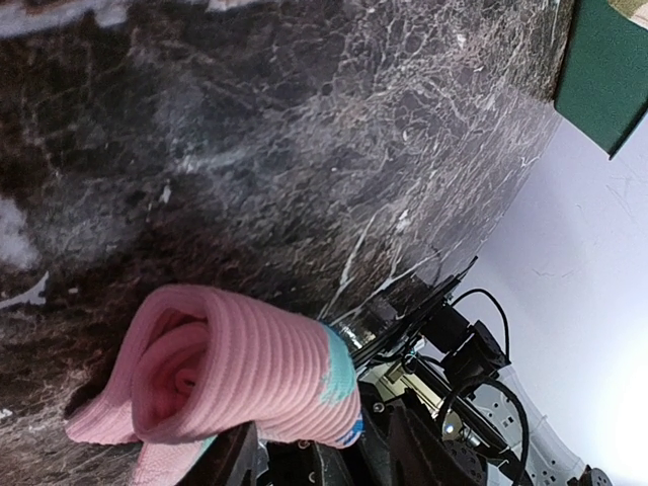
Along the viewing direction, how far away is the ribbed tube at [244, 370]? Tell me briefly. The ribbed tube at [244, 370] sits about 73 mm away.
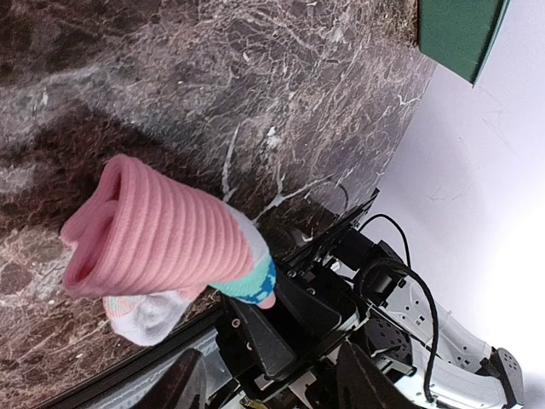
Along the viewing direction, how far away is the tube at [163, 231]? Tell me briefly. The tube at [163, 231] sits about 80 mm away.
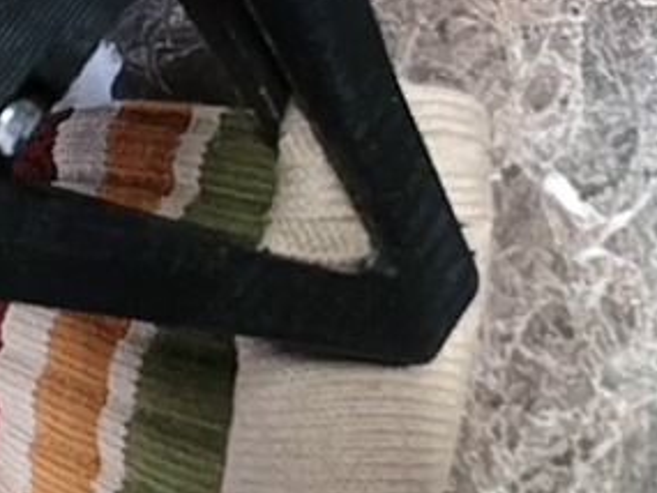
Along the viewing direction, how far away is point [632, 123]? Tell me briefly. Point [632, 123] sits about 122 mm away.
